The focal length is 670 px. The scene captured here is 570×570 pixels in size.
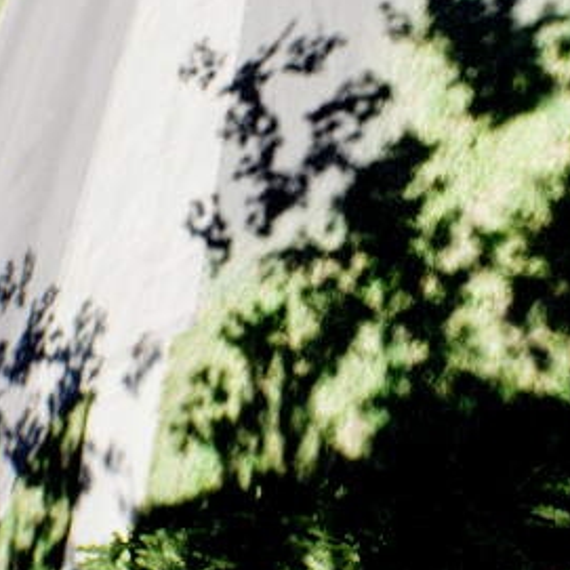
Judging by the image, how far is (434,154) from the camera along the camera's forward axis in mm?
5293

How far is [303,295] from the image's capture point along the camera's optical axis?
5.99 metres

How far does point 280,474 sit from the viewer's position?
17.9 feet

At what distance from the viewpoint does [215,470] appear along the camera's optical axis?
6.10 meters

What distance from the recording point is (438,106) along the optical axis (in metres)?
5.45

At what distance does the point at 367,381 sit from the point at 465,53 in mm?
2846

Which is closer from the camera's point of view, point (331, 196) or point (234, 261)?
point (331, 196)

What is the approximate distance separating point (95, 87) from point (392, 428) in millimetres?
9787

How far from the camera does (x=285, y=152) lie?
23.1 feet

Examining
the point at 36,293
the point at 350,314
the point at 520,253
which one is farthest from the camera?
the point at 36,293

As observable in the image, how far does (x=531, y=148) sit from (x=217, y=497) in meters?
3.81

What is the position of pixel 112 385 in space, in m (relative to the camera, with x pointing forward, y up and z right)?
(7.84, -1.04, -1.73)

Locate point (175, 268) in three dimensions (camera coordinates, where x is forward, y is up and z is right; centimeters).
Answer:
(789, 22, -112)

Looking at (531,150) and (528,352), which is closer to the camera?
(528,352)

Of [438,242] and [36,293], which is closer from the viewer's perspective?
[438,242]

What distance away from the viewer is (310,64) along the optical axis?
7.30 metres

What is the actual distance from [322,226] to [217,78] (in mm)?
3690

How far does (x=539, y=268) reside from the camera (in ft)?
13.6

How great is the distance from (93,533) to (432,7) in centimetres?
588

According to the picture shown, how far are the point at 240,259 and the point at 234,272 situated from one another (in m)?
0.14

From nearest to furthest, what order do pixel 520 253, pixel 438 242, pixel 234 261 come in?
pixel 520 253, pixel 438 242, pixel 234 261

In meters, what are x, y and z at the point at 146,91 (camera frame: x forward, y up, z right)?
(10.42, 2.89, -1.93)

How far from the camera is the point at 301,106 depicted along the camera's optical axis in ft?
23.4
